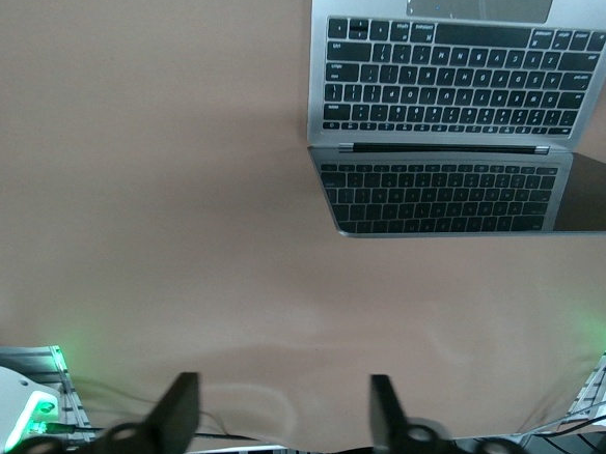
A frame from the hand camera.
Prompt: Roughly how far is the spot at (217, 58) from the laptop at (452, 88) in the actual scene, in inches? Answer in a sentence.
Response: The Euclidean distance from the spot at (217, 58) to the laptop at (452, 88) measures 9.0 in.

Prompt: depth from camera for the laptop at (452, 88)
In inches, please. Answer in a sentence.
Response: The estimated depth of the laptop at (452, 88) from the camera is 15.6 in.

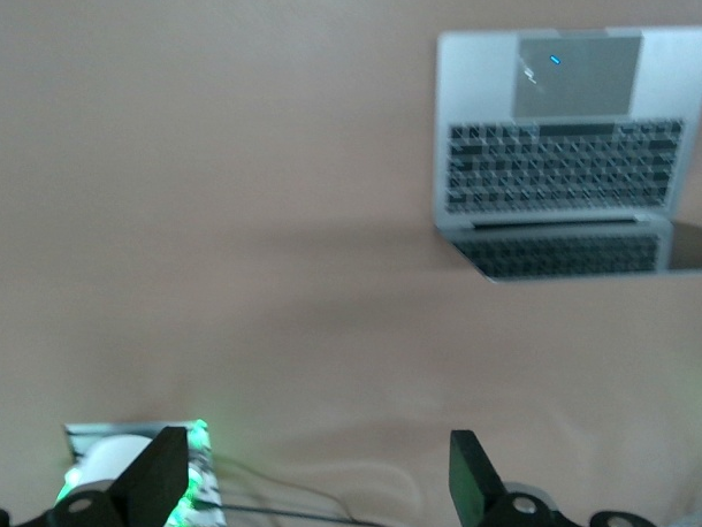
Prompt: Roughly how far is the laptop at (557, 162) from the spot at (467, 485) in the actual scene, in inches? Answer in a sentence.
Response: The Euclidean distance from the laptop at (557, 162) to the spot at (467, 485) measures 18.8 in.

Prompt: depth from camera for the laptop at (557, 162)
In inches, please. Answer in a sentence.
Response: The estimated depth of the laptop at (557, 162) from the camera is 20.4 in.

